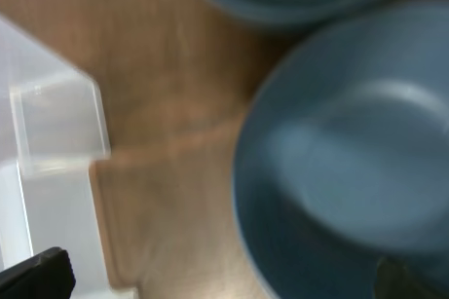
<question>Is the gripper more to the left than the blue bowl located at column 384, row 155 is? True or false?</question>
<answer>True.</answer>
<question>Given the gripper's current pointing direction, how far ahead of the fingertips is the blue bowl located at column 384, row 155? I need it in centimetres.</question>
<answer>11.5 centimetres.</answer>
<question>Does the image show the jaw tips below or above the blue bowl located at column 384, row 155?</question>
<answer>Below.</answer>
